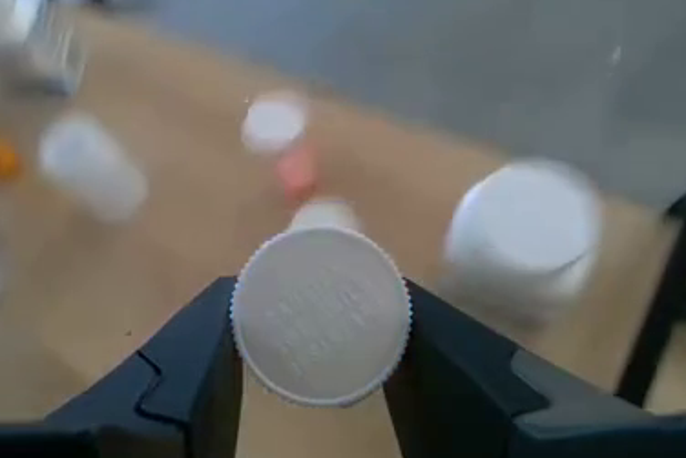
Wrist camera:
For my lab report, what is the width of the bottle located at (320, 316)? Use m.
0.026 m

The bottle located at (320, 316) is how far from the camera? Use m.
0.086 m

